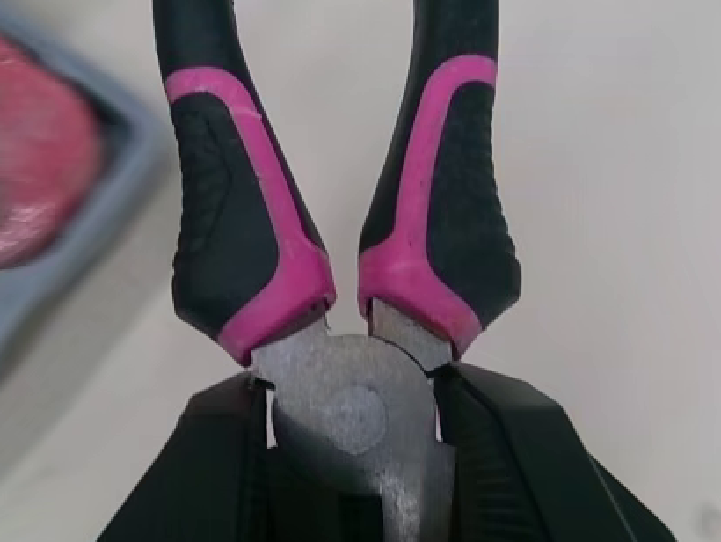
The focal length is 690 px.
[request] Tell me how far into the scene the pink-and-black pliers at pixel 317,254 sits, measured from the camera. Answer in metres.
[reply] Around 0.085 metres.
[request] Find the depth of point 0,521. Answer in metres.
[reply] Around 0.169 metres.
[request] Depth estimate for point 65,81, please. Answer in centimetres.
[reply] Around 19.3 centimetres.
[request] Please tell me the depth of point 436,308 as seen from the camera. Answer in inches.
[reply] Around 3.4 inches.
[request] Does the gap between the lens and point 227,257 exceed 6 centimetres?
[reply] Yes.
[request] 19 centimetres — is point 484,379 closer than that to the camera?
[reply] Yes.
